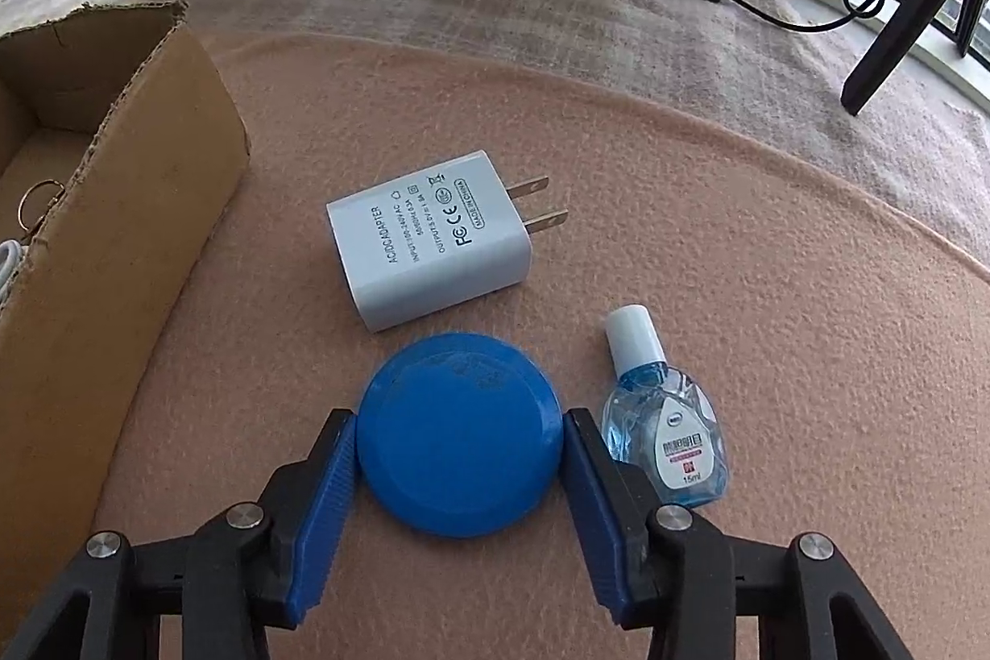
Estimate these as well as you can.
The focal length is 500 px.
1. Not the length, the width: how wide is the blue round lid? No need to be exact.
48 millimeters.
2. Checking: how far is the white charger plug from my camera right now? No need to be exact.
122 millimeters.
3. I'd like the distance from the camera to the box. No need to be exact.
85 millimeters.
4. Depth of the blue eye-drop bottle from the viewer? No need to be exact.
107 millimeters.
